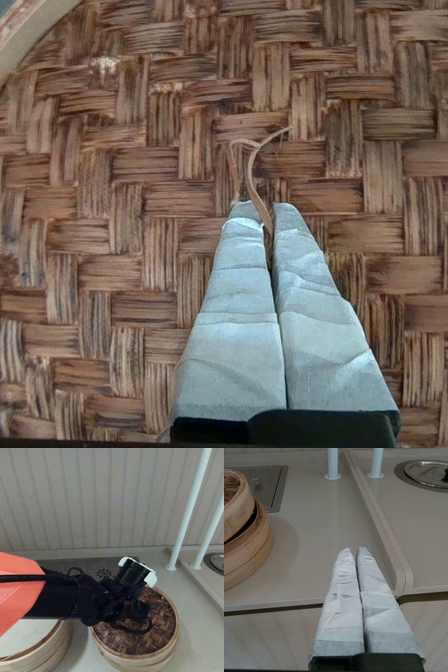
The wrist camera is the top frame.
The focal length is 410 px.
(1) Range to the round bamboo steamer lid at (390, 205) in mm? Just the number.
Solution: 147
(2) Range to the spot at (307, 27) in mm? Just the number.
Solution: 160
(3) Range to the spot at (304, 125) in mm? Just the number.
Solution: 154
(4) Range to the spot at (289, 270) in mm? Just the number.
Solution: 107
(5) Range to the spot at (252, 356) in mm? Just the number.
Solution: 82
